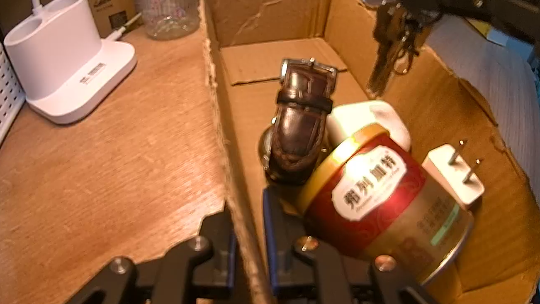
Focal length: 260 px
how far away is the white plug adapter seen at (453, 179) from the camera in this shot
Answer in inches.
I'd estimate 3.5in.
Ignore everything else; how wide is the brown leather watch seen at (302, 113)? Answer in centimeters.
Around 2.0cm across.
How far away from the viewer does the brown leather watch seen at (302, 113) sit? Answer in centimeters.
Close to 9.3cm.
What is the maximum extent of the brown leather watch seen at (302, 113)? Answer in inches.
I'd guess 2.1in.
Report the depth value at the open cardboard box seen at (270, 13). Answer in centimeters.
It's 20.8cm away.
